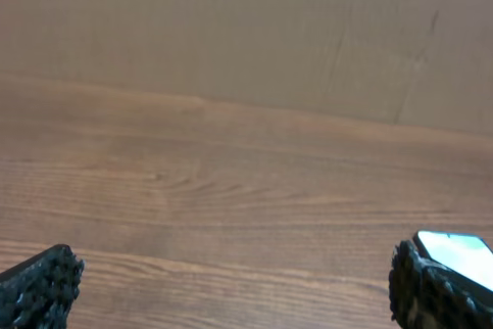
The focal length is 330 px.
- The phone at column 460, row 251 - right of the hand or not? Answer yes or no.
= Yes.
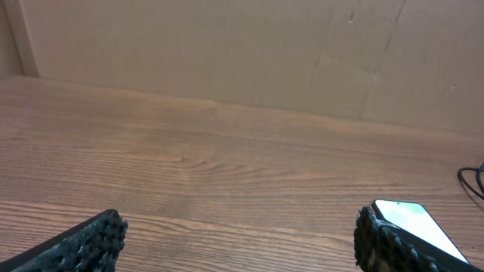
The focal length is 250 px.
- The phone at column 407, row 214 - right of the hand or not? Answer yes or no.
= Yes.
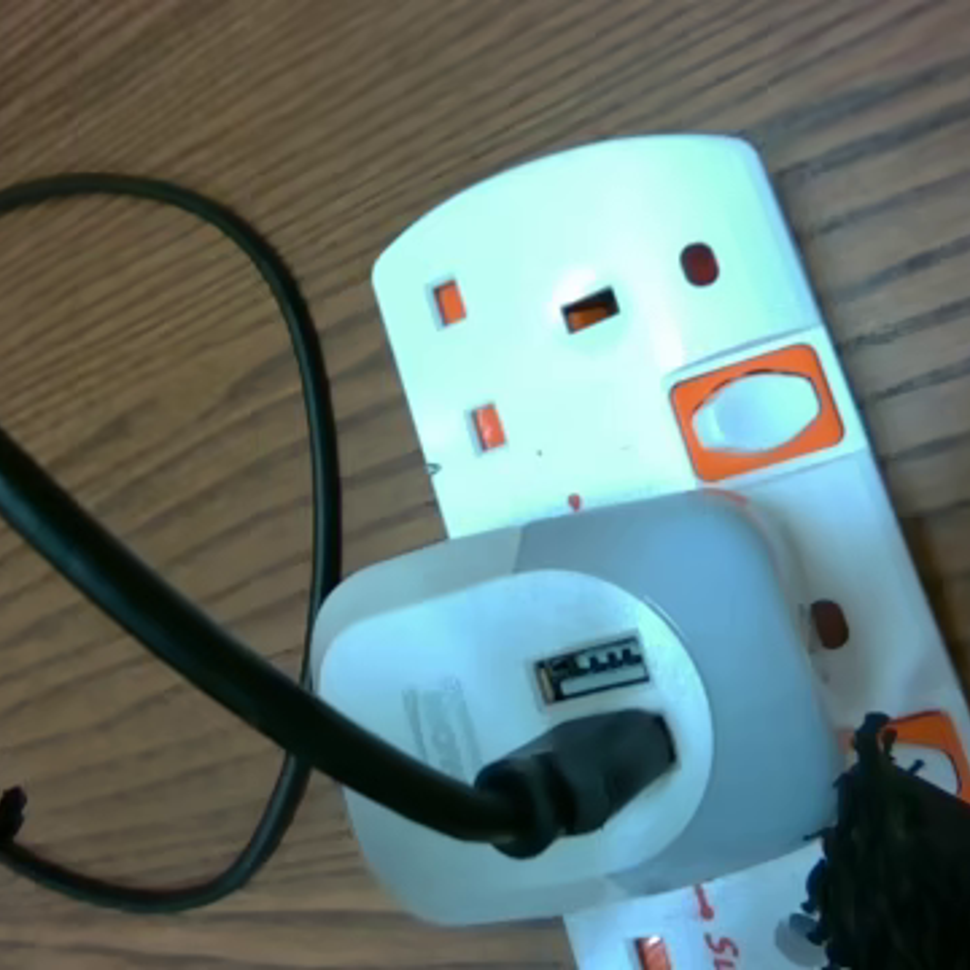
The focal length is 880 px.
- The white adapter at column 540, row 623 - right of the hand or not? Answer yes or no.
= Yes.
